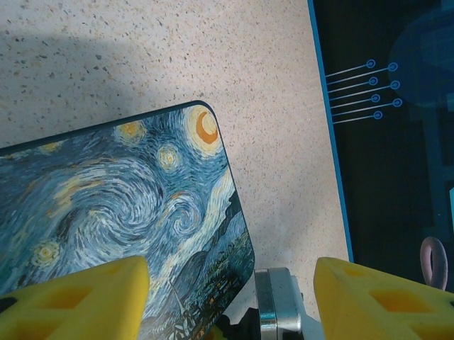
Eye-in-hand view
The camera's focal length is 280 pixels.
What's the distance from the claw tips to the silvery metal block at pixel (278, 304)?
=> ~84 millimetres
How much more forward travel do the fingers need to be level with the lid at pixel (120, 205)?
=> ~34 millimetres
What translation, sideways and vertical only, points the jaws at the lid at pixel (120, 205)?
=> 49 millimetres to the left; 2 millimetres up
